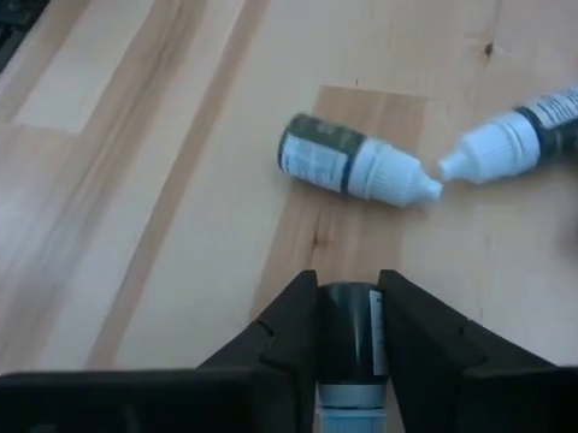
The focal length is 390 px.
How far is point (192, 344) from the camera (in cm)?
11.3
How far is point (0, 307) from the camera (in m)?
0.125
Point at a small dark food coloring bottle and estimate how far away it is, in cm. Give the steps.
Pixel: (552, 128)
Opposite edges: (517, 107), (535, 167)
Apparent size = sqrt((535 - 517)^2 + (167 - 107)^2) = 63 px
Real size: about 1.8 cm
Depth = focal length * real size / apparent size = 390 * 1.8 / 63 = 11.1 cm
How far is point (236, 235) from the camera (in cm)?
12.4
